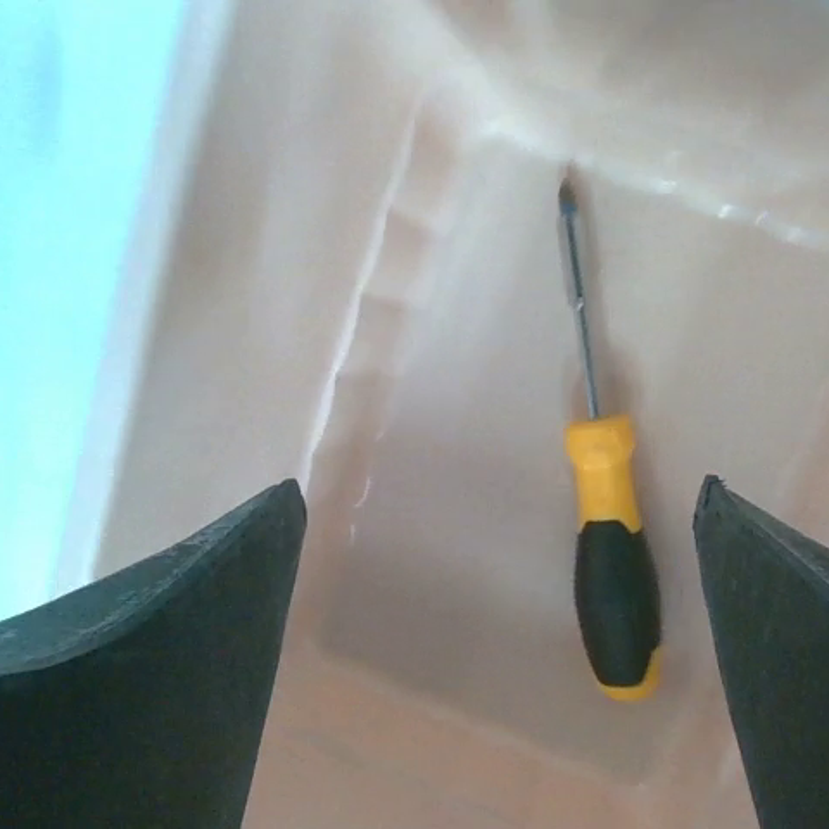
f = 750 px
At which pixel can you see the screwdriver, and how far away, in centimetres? [601, 475], 28.5 cm
